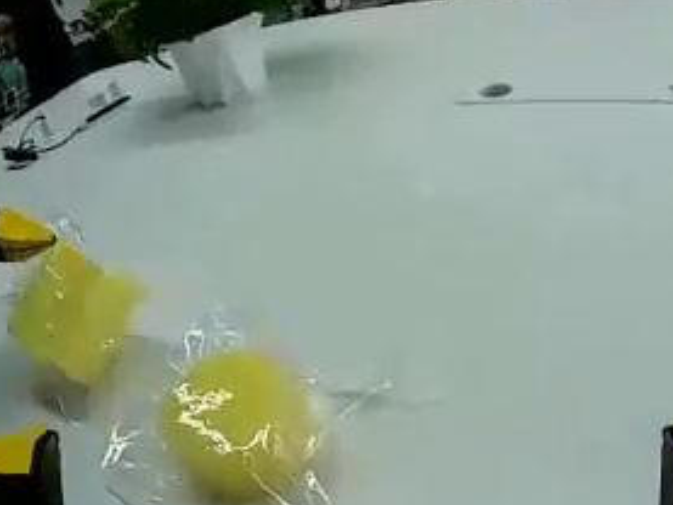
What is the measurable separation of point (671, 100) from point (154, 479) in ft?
1.858

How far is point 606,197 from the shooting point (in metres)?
0.352

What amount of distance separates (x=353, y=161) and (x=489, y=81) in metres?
0.222

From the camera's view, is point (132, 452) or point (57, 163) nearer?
point (132, 452)

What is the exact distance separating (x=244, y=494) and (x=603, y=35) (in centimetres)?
72.7

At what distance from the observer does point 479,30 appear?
77.0cm

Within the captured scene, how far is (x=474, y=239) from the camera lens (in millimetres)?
361

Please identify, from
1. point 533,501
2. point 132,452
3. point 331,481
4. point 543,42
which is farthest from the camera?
point 543,42

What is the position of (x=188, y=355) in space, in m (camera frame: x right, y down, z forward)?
(-0.105, 0.074, 0.348)

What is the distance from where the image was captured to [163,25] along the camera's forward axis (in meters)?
0.699

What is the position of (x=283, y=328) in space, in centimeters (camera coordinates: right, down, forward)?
(-3.6, 5.2, 34.5)

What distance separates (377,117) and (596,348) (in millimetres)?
402

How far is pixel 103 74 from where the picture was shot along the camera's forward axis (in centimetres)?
151.6

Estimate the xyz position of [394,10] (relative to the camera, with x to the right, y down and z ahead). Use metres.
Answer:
(0.126, -0.535, 1.042)

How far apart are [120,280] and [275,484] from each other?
190mm

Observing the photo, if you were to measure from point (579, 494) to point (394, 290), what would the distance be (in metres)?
0.186

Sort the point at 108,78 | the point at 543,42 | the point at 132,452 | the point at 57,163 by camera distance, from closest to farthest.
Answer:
the point at 132,452, the point at 543,42, the point at 57,163, the point at 108,78

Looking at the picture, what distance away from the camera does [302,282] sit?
0.379m

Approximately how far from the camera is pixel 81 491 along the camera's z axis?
0.270 m

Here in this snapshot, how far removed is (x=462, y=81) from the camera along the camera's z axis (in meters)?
0.603

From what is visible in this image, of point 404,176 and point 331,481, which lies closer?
point 331,481

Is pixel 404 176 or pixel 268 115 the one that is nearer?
pixel 404 176

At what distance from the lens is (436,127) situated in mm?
519
